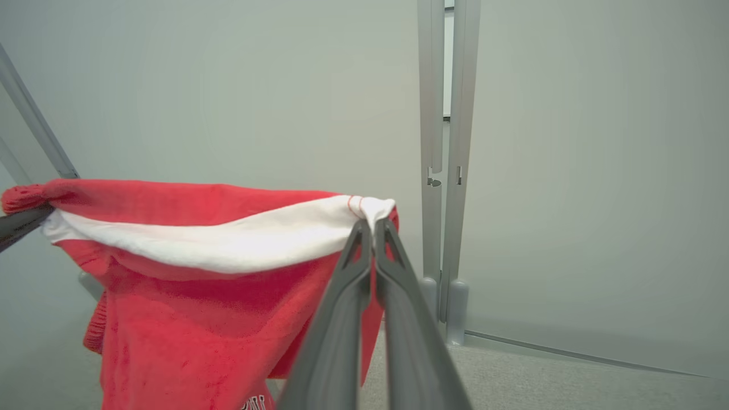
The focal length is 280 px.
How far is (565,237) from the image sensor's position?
0.489m

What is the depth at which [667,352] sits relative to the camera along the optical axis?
53.5 centimetres

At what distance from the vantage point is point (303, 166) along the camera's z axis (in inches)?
22.31

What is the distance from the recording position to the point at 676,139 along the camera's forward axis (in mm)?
378

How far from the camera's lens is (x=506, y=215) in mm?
499

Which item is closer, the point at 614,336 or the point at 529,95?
the point at 529,95

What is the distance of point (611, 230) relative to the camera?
1.516 ft

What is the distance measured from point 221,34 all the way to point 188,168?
0.315 m

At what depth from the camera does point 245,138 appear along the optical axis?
22.58 inches

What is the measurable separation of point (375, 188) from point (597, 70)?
0.376m

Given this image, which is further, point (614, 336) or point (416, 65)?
point (614, 336)

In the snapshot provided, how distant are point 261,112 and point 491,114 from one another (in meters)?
0.409

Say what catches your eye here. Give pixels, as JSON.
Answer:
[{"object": "garment", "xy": [188, 318]}]

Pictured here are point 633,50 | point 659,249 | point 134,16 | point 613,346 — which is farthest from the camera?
point 613,346

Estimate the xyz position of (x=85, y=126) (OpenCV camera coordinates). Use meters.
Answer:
(-0.704, -0.196, 0.679)

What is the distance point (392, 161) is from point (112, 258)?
1.339ft

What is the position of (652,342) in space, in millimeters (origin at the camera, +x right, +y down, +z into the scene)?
(584, 280, 537)

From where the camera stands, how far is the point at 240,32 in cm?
48.1
